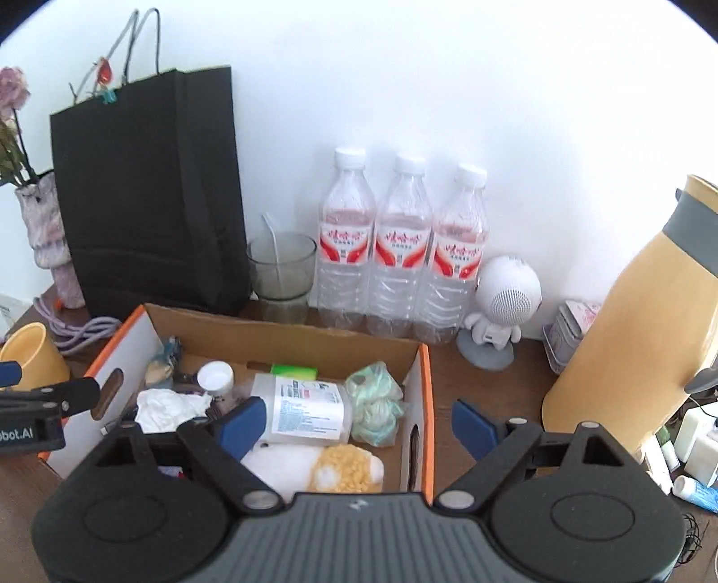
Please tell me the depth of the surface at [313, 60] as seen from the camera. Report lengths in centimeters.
27.3 centimetres

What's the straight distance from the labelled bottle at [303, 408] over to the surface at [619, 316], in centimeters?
28.8 centimetres

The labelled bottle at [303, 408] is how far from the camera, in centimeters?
25.3 centimetres

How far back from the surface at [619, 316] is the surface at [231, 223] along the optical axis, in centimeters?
14.4 centimetres

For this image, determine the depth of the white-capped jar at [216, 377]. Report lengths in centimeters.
33.8 centimetres

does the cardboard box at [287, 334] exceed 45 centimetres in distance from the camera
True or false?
false

